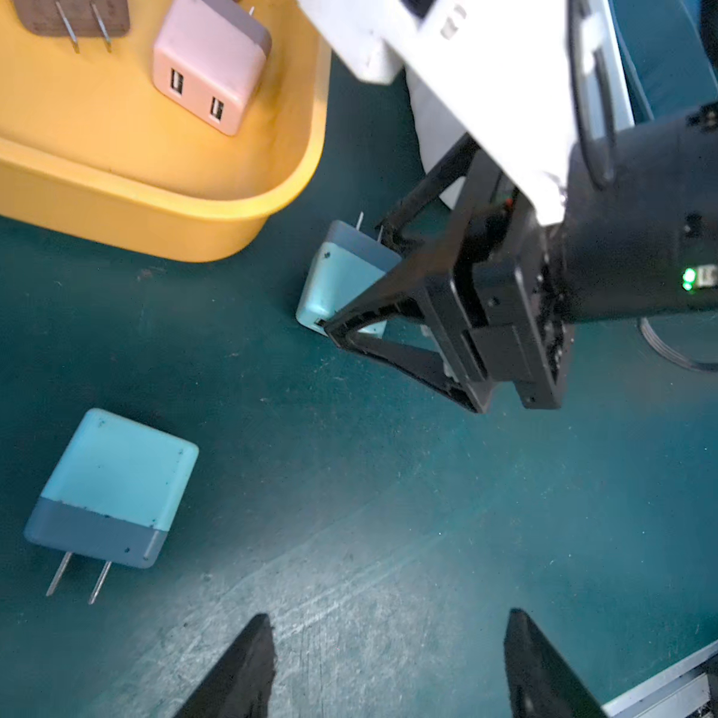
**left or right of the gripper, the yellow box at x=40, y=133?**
That's left.

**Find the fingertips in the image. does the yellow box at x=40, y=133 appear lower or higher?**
In the image, the yellow box at x=40, y=133 appears higher than the fingertips.

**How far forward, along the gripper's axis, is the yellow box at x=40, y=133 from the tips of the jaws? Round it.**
5 in along the approach axis.

